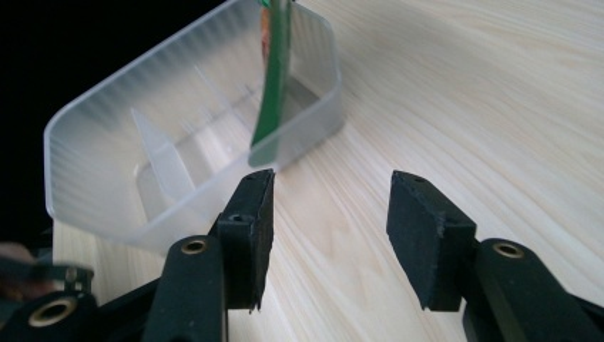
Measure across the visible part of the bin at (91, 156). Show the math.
Actual span ~ 23.9 cm
Edges: (56, 220), (334, 37)
Span in the image = sqrt((334 - 56)**2 + (220 - 37)**2) = 333 px
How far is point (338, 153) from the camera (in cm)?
27.9
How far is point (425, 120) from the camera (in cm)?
26.9
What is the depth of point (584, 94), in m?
0.238
